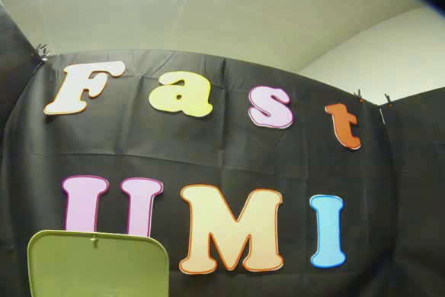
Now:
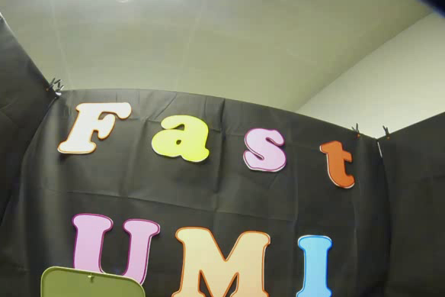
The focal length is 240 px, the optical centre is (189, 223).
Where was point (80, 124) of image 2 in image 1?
[68, 84]
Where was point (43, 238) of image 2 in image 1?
[29, 209]
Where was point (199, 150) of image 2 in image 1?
[201, 105]
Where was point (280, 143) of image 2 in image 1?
[286, 102]
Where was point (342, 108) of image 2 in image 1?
[341, 75]
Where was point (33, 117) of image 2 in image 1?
[17, 83]
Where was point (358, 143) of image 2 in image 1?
[361, 108]
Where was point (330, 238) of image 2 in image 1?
[341, 199]
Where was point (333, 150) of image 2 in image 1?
[338, 111]
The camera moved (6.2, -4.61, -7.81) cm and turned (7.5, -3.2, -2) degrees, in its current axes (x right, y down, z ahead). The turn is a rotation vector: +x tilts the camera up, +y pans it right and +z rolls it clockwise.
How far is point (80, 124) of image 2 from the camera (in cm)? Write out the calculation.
Same point in image 1: (68, 84)
Lens distortion: too large to triangulate
Depth ~ 85.4 cm
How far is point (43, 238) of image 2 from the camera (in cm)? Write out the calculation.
Same point in image 1: (29, 209)
Lens distortion: too large to triangulate
Depth ~ 74.6 cm
